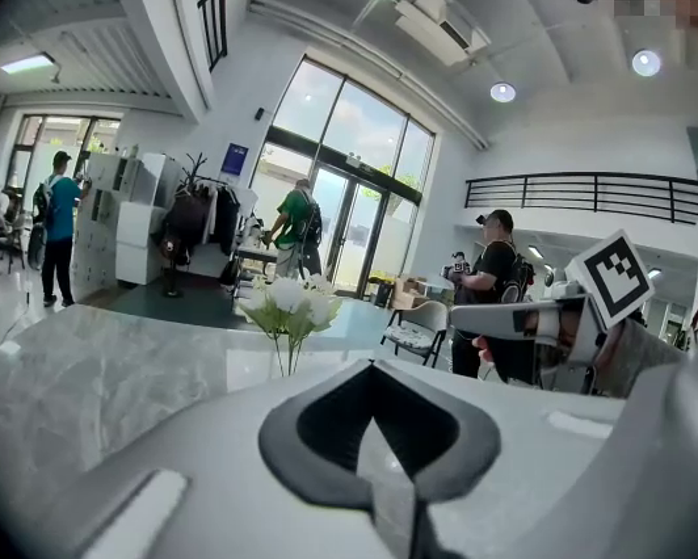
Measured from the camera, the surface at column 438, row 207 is 160.8 inches away.
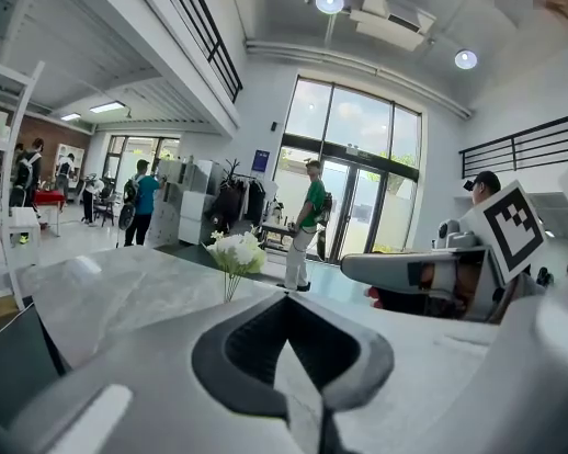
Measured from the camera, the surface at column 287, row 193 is 139.3 inches away.
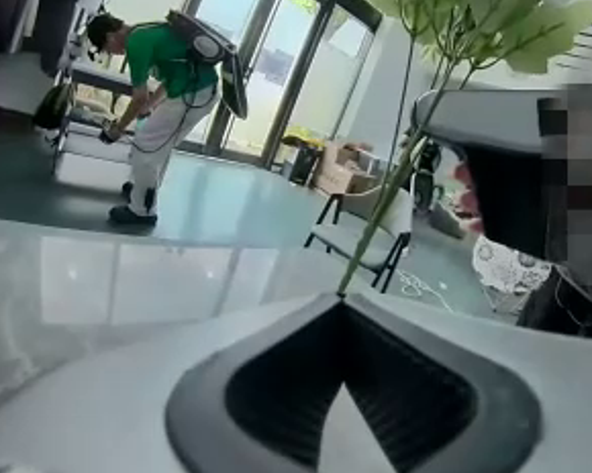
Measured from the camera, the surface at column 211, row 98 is 63.4 inches away.
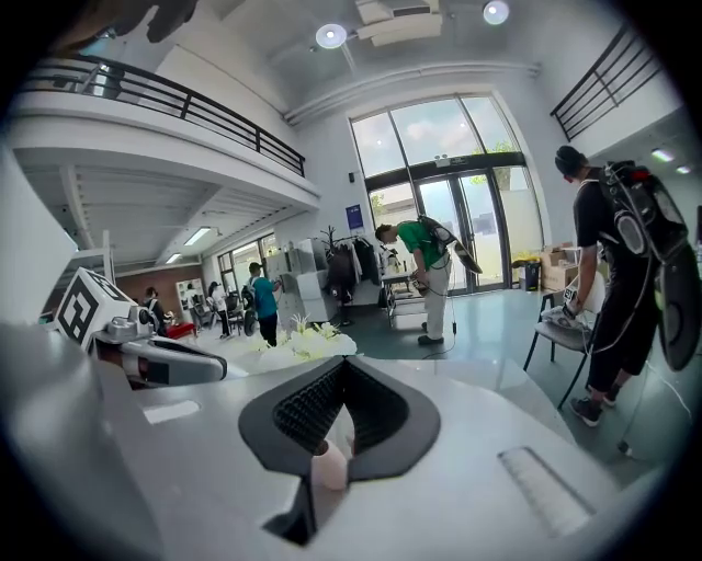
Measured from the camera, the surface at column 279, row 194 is 91.3 inches away.
